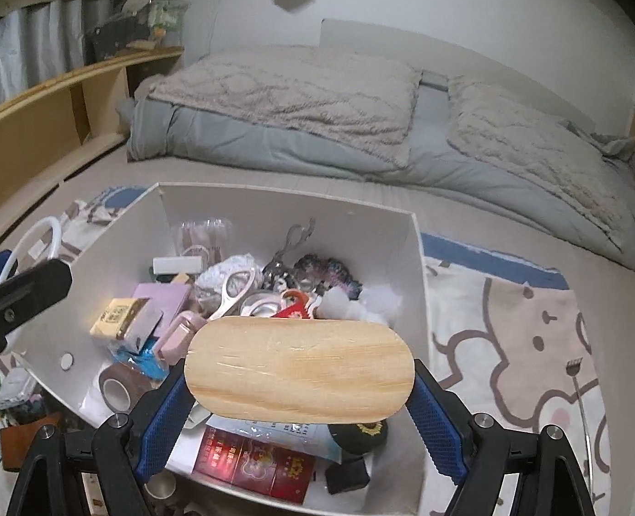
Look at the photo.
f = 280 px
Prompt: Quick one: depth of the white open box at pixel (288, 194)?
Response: 28.6cm.

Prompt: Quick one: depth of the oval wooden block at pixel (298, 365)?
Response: 9.1cm.

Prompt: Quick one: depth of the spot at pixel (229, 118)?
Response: 59.7cm.

